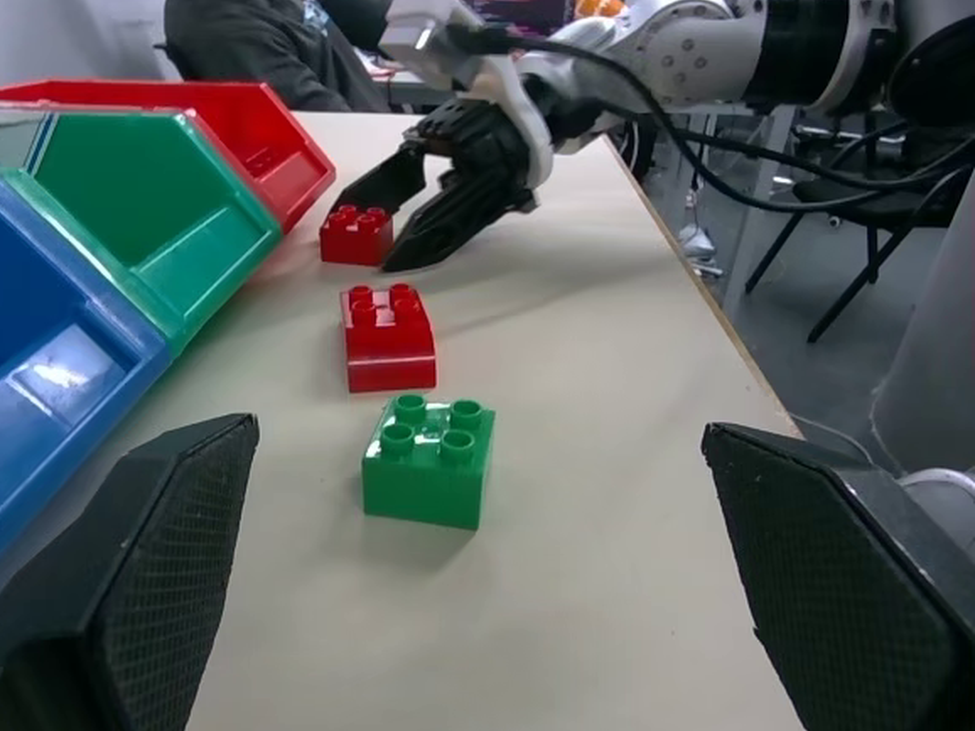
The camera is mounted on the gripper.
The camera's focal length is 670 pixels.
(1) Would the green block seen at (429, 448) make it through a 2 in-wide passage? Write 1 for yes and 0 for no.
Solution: 1
